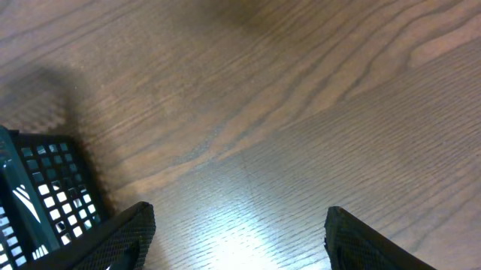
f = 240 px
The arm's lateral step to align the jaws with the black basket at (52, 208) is 6.4 inches left.
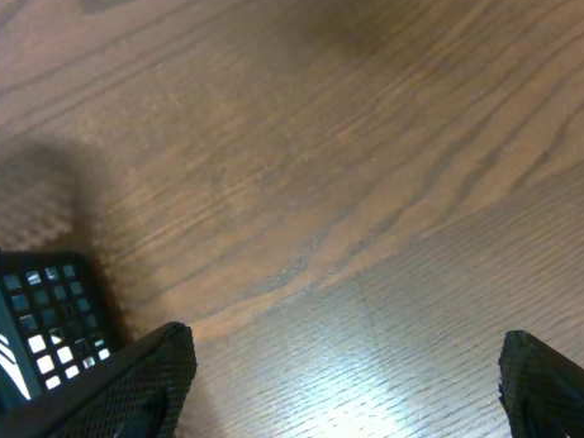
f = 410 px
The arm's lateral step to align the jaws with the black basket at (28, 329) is 6.7 inches left.
